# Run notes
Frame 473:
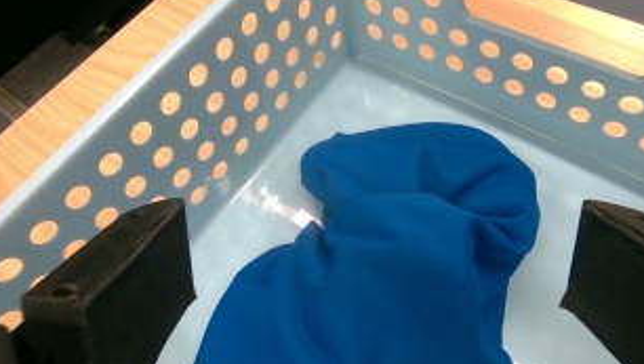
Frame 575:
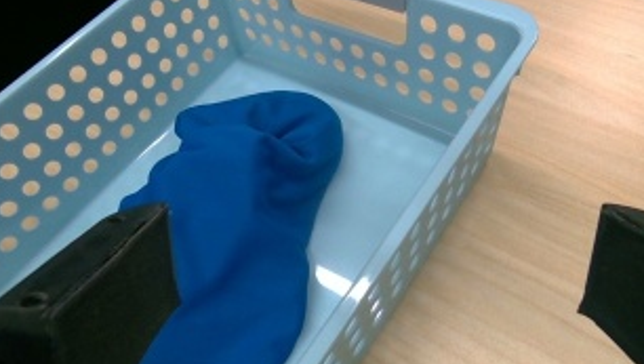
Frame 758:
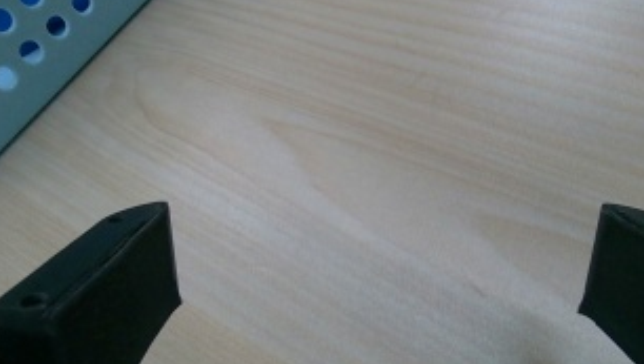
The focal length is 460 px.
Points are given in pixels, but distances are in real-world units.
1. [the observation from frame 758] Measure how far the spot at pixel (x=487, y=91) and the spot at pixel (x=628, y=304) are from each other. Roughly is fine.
Around 100 millimetres.
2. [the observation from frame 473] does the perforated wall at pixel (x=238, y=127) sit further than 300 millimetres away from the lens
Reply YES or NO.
NO
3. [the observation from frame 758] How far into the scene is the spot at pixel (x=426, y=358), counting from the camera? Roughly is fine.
Approximately 124 millimetres.
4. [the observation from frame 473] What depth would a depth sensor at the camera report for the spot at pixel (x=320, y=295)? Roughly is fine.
About 138 millimetres.
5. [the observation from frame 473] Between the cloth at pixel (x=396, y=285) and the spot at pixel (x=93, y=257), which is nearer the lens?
The spot at pixel (x=93, y=257) is closer.
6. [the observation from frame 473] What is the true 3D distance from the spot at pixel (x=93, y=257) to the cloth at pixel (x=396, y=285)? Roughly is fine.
Approximately 89 millimetres.
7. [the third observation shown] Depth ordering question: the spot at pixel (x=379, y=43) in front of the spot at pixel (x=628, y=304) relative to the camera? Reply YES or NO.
NO
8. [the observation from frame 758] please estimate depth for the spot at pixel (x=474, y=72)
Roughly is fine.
Roughly 169 millimetres.
